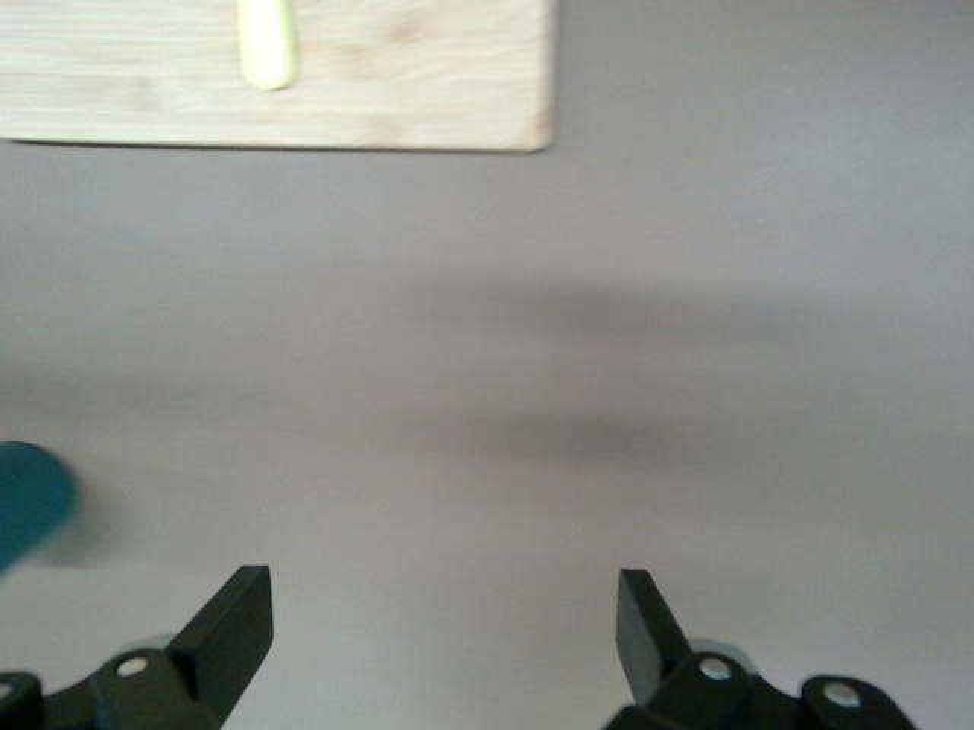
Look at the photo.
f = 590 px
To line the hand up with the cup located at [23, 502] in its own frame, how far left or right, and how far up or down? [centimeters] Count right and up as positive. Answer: [-29.2, -5.3]
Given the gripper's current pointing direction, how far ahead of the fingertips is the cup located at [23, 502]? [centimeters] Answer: 21.5
